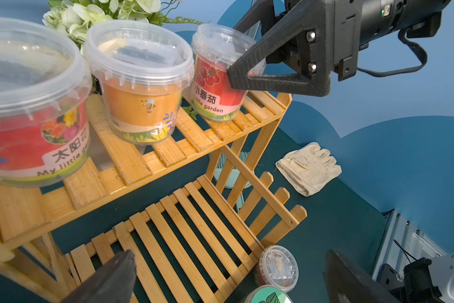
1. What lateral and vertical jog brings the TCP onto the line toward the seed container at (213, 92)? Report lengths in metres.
0.014 m to the left and 0.043 m up in the gripper's frame.
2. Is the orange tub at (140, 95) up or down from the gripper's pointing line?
In the gripper's own frame, pointing straight at the orange tub at (140, 95) requires the gripper to move up.
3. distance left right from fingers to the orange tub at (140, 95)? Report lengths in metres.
About 0.057 m to the left, I think.
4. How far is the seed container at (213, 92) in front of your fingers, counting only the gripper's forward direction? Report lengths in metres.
Something like 0.114 m.
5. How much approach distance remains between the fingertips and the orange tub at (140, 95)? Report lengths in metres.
0.065 m ahead.
